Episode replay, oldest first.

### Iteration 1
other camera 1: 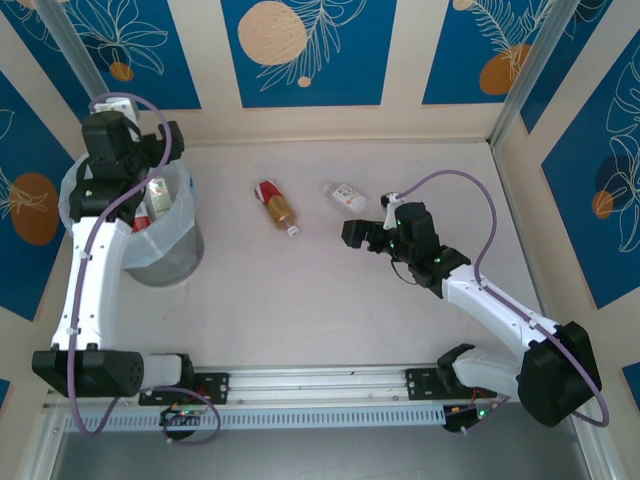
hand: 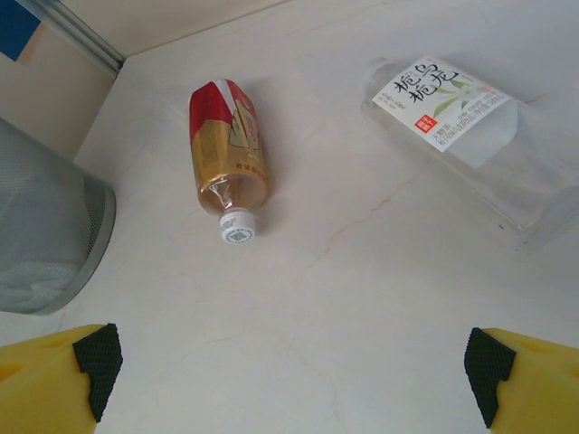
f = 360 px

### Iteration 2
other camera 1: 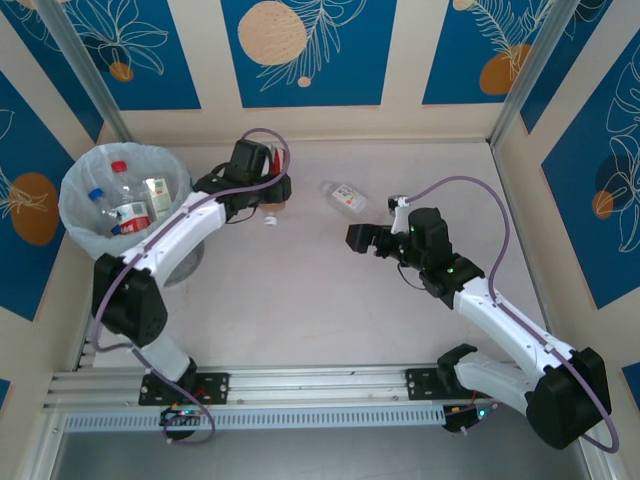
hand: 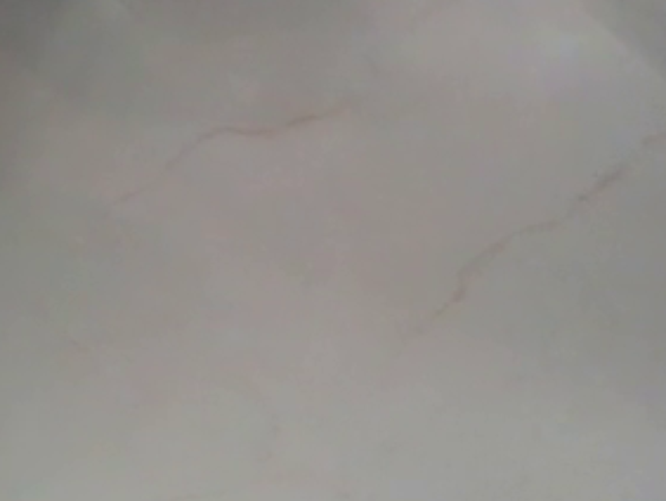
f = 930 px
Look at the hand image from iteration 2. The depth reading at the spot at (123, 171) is 17.5in.
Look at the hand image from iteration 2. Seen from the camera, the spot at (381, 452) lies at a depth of 12.5in.
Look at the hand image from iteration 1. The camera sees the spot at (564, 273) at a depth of 8.3in.
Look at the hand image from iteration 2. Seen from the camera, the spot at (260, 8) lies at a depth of 17.6in.
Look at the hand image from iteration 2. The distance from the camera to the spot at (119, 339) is 15.7in.
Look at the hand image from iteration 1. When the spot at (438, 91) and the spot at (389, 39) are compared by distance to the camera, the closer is the spot at (438, 91).
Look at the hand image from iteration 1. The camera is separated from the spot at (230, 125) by 13.6in.
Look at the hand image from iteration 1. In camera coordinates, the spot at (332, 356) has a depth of 10.3in.
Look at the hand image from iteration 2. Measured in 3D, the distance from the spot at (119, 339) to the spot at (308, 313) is 3.7in.
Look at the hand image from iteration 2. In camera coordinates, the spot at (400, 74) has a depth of 15.1in.
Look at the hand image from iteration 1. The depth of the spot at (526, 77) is 10.8in.
